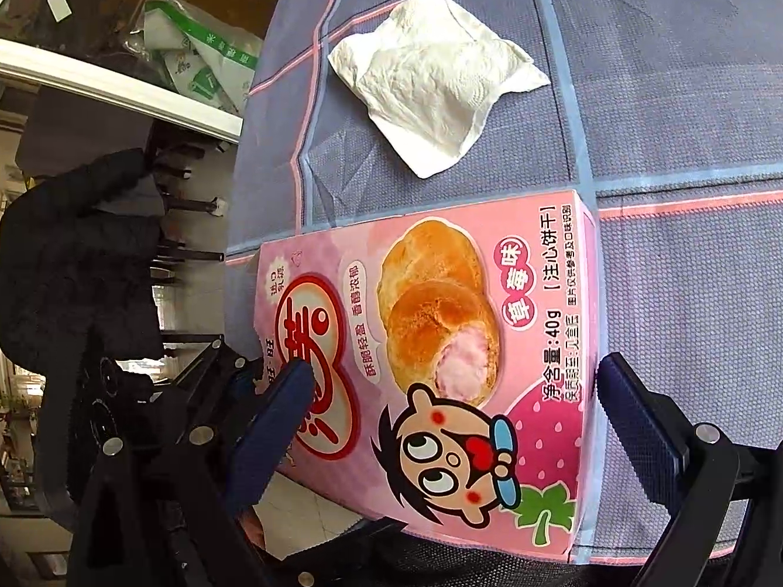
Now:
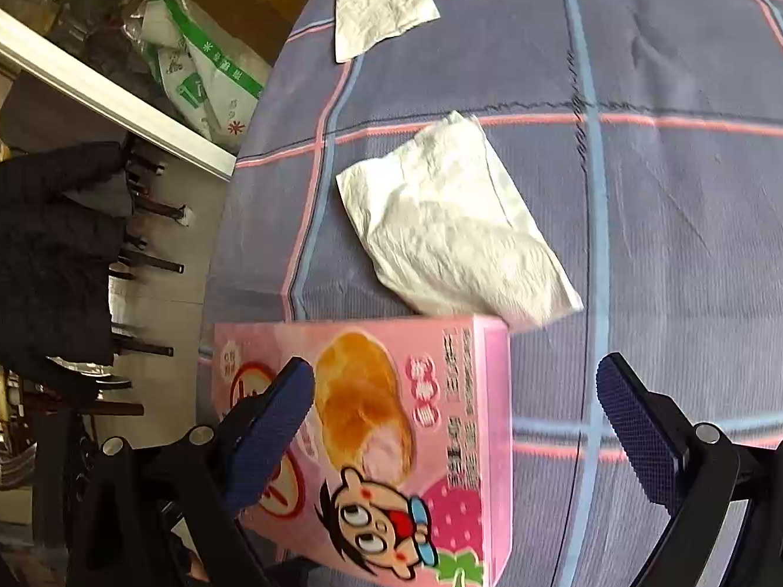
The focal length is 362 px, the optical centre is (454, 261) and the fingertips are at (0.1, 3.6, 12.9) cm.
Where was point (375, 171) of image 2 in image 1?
[358, 41]
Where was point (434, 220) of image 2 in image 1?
[409, 51]
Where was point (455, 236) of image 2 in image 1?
[427, 54]
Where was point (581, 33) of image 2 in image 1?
out of view
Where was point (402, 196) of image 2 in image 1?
[383, 50]
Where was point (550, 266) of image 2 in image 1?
[505, 45]
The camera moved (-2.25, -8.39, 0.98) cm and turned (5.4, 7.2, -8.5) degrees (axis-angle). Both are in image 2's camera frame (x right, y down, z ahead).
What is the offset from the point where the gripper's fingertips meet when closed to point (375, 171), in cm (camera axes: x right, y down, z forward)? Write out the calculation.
In image 1: (358, 41)
Lens distortion: too large to triangulate
Estimated depth ≈ 19.0 cm
Right of the camera ≈ -4.3 cm
Down from the camera ≈ -4.9 cm
Offset = (right, down, depth) - fingertips = (-4.3, -4.9, 19.0) - (0.1, 3.6, 12.9) = (-4.4, -8.5, 6.1) cm
Between the fingers? no
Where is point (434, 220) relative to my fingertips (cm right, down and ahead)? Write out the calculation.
In image 1: (409, 51)
Lens distortion: too large to triangulate
Estimated depth ≈ 16.9 cm
Right of the camera = (x - centre x) · depth / focal length = (434 - 454) · 16.9 / 362 = -0.9 cm
Down from the camera = (y - centre y) · depth / focal length = (220 - 261) · 16.9 / 362 = -1.9 cm
Offset = (right, down, depth) - fingertips = (-0.9, -1.9, 16.9) - (0.1, 3.6, 12.9) = (-1.0, -5.5, 4.0) cm
Between the fingers? no
